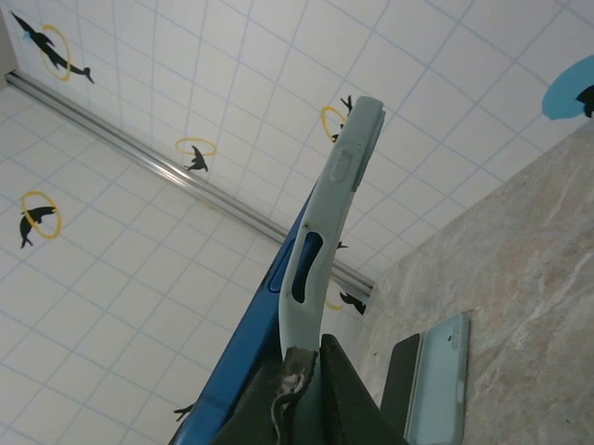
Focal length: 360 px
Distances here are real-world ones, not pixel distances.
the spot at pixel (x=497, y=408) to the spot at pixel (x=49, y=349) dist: 666 millimetres
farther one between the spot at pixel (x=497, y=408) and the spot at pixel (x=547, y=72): the spot at pixel (x=547, y=72)
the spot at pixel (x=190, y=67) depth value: 626 millimetres
